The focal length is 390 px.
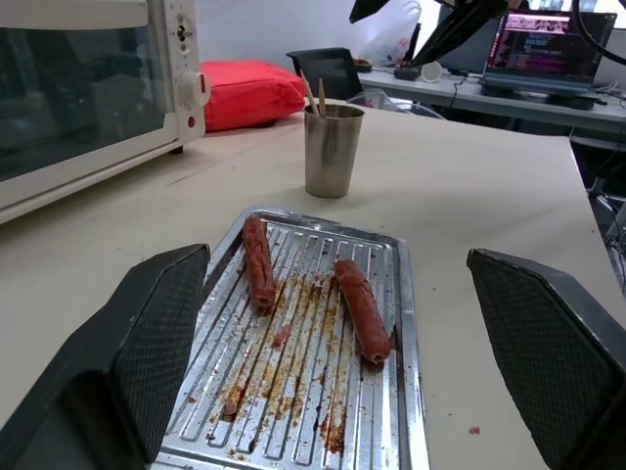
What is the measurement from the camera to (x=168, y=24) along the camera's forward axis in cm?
39.1

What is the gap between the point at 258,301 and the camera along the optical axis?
0.25 metres

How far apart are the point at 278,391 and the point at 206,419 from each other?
37 millimetres

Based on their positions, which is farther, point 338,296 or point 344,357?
point 338,296

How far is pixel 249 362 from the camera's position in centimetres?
21.4

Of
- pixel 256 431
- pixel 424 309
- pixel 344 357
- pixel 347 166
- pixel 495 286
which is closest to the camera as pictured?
pixel 495 286

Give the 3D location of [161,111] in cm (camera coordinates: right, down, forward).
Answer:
(-16.3, -13.8, 41.7)

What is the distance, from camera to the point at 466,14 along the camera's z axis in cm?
29.2

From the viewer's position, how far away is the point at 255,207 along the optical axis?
14.04 inches

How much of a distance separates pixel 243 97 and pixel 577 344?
593mm

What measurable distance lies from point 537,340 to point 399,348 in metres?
0.16

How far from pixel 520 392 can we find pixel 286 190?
1.209 ft

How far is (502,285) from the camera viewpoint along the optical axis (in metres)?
0.09

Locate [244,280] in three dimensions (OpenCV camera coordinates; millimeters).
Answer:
(-48, 30, 274)

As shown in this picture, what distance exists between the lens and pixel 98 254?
288 millimetres

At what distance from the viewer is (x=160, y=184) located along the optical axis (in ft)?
1.35

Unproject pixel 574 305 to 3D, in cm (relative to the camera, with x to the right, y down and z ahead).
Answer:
(4.7, 1.2, 6.8)

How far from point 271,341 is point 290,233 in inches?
4.90

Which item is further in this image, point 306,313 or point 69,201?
point 69,201

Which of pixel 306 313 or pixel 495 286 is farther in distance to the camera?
pixel 306 313

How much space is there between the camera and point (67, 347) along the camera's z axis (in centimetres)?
6.0

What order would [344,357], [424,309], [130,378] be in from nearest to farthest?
[130,378] < [344,357] < [424,309]

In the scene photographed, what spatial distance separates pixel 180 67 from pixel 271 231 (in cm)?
23.4
